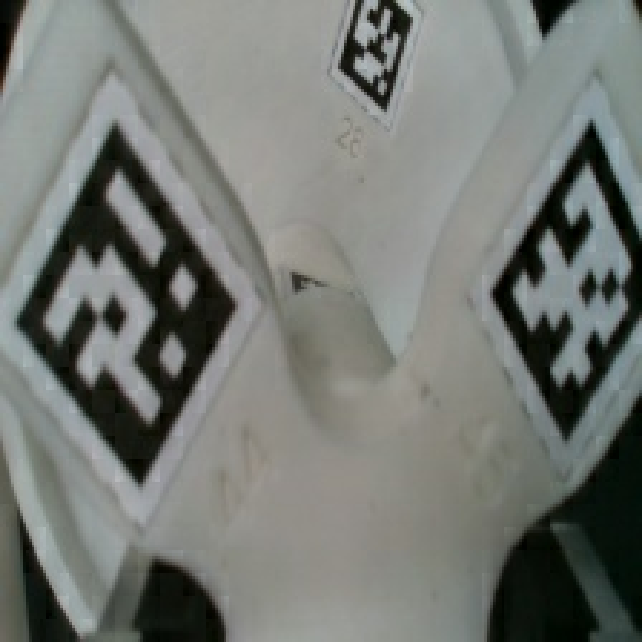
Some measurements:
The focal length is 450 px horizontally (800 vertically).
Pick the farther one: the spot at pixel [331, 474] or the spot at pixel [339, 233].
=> spot at pixel [339, 233]
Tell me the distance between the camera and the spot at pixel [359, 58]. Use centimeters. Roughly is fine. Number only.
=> 16
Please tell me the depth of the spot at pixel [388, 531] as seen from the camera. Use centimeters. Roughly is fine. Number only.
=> 7
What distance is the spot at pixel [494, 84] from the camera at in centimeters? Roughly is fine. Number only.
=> 17
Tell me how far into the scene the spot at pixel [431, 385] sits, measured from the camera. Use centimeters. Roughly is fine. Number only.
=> 6
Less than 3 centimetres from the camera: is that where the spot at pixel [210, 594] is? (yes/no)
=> no
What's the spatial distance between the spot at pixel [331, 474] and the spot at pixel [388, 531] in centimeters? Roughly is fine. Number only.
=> 1
